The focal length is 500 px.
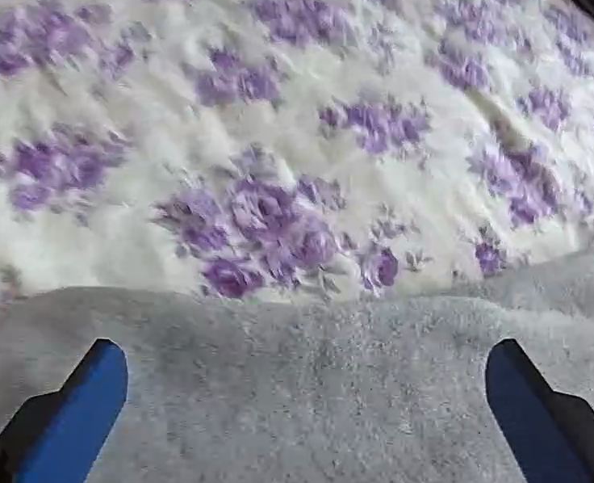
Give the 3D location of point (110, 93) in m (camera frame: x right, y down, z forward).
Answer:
(-0.092, -0.072, 0.225)

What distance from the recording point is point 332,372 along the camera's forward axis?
15.7 centimetres

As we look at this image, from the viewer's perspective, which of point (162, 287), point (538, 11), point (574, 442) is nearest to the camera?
point (574, 442)

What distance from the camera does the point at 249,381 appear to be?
151 millimetres

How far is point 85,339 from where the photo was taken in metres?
0.15

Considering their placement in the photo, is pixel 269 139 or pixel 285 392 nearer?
pixel 285 392

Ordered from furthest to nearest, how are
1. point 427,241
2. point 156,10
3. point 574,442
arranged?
1. point 156,10
2. point 427,241
3. point 574,442

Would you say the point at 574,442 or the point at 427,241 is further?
the point at 427,241

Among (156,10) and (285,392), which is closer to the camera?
(285,392)

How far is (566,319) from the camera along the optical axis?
0.20 m

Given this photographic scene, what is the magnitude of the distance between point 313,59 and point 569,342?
0.661 ft

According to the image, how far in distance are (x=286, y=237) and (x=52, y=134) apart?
0.12 metres

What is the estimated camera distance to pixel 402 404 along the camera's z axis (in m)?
0.16

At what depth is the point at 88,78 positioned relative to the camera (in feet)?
0.74

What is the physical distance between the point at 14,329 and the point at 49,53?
0.16 m

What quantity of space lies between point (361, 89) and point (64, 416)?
23.4 cm

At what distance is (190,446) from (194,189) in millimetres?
110

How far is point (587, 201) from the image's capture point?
0.27 m

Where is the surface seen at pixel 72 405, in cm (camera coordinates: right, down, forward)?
(-4.2, 3.1, 8.3)

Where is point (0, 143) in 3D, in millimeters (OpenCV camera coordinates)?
(-136, -43, 195)

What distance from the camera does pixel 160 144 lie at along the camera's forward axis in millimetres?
216

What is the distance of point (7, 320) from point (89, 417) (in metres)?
0.08

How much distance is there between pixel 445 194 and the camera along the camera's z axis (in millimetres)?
239
